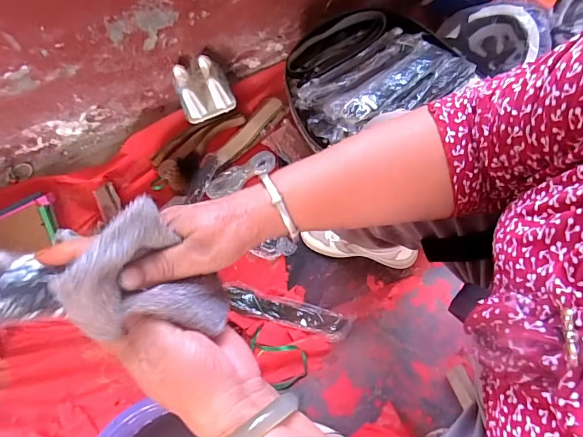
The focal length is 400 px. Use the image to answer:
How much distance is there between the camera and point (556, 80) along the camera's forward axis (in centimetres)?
24.2

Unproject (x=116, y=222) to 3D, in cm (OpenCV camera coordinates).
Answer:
(-10.7, 0.3, 25.6)

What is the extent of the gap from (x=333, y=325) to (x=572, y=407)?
591mm

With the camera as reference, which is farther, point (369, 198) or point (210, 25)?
point (210, 25)

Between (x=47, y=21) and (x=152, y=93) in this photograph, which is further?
(x=152, y=93)

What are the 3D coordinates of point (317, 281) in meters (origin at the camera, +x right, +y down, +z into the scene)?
(0.056, 0.134, 0.842)

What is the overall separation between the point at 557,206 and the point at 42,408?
979mm

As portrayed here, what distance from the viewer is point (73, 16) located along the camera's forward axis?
82.6 centimetres

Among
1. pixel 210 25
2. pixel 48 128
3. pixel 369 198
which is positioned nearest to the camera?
pixel 369 198

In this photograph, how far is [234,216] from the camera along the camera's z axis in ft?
0.974

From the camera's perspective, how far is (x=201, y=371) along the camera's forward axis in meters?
0.261

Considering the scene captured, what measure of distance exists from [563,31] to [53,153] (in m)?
1.257

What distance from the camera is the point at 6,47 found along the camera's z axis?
2.748ft

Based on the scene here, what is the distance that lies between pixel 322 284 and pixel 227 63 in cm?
62.8

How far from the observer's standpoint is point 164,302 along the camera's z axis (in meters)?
0.270

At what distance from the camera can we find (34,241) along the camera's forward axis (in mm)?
954

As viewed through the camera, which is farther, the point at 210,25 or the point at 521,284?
the point at 210,25

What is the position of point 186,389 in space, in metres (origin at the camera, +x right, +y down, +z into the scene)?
(-0.065, 0.108, 0.257)

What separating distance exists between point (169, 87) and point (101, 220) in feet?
1.243

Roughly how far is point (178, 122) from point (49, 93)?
27.6 centimetres

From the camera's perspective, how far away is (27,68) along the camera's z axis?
0.887 m

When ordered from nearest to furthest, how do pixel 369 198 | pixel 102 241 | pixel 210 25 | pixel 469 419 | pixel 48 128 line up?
pixel 102 241 → pixel 369 198 → pixel 469 419 → pixel 210 25 → pixel 48 128

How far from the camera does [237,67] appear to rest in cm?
107.2
